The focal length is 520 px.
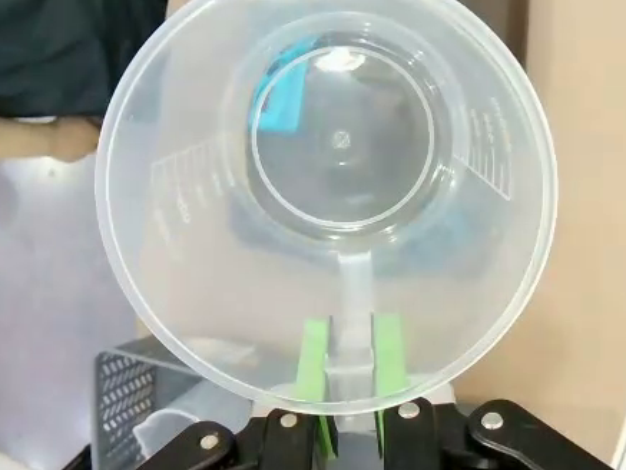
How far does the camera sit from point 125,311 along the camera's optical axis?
1.708m

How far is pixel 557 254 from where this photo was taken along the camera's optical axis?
19.98 inches

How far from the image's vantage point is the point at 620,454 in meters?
0.617

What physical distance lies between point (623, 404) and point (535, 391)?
11.3cm

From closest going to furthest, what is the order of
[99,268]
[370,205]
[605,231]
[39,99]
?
[370,205] → [605,231] → [39,99] → [99,268]

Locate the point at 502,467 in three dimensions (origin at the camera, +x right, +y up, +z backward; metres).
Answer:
(0.039, -0.048, -0.095)

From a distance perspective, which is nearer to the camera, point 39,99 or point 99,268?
point 39,99

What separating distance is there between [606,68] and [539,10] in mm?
95

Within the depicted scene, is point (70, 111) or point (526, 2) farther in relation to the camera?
point (70, 111)

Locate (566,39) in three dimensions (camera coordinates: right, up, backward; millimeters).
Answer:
(272, 205, -482)

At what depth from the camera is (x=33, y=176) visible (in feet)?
5.774

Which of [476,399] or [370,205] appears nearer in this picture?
[370,205]

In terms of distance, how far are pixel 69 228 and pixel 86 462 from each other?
0.824 metres

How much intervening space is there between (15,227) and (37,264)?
0.184m

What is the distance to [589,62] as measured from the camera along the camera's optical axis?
0.478 m

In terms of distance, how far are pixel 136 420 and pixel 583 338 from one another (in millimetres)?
528

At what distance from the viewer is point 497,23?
49.5 cm

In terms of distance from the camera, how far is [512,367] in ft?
1.731

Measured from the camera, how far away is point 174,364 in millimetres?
487

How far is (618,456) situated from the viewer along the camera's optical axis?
0.618m

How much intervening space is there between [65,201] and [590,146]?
171.7cm

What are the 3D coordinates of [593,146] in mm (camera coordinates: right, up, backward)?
(295, 89, -487)

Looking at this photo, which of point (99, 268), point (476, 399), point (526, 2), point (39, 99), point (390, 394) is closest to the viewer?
point (390, 394)
